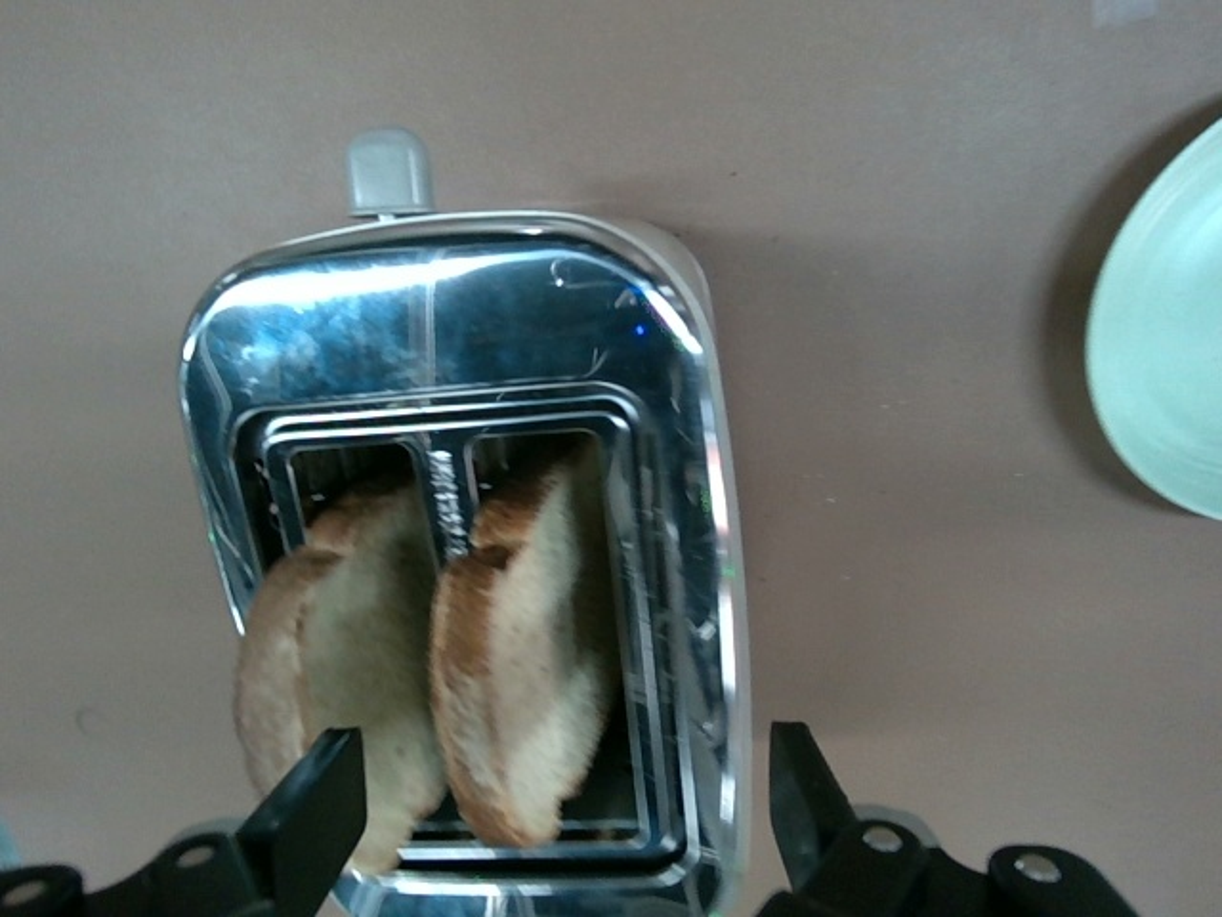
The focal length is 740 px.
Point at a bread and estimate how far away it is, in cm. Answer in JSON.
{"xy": [524, 658], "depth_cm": 19.4}
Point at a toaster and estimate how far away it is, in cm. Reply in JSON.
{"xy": [413, 342], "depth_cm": 18.8}
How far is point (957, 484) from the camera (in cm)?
37.3
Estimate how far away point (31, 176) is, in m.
0.365
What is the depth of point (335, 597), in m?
0.193
